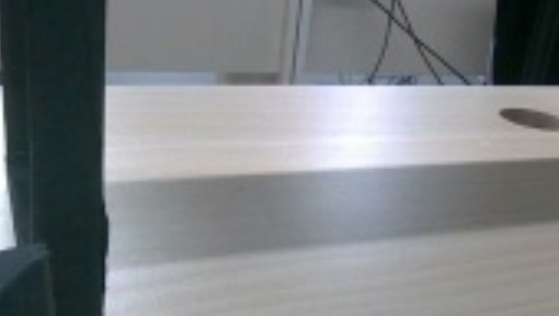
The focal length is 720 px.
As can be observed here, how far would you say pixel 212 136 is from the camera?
0.438 meters

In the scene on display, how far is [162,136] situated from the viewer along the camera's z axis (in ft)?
1.407

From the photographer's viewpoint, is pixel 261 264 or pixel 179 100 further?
pixel 179 100

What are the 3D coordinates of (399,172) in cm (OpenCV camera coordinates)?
(7.0, 0.9, 41.4)

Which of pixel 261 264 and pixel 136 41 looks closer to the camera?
pixel 261 264

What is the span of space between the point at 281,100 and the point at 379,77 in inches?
53.97

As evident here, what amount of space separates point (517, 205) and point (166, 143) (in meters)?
0.201

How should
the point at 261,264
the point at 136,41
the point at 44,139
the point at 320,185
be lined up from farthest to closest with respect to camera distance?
the point at 136,41
the point at 320,185
the point at 261,264
the point at 44,139

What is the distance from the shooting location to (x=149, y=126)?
1.453ft

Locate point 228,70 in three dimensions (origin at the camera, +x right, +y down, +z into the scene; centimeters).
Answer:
(-11.4, -19.7, 167.7)

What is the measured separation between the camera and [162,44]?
1.590 meters

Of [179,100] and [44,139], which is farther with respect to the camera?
[179,100]

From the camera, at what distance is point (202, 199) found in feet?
1.148

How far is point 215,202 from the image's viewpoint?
1.135 feet

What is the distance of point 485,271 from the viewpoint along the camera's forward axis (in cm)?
30.8

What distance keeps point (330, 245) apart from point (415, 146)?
17.1 cm

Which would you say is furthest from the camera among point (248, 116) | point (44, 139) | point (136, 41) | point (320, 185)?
point (136, 41)

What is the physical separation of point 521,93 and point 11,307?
626 mm

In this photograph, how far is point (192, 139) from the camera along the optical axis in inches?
16.80

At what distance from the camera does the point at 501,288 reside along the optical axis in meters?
0.295

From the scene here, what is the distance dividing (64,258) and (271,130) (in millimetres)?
317

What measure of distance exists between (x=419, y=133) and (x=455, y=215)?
13.8 centimetres

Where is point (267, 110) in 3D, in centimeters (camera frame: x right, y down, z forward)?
(-0.7, -3.2, 50.2)
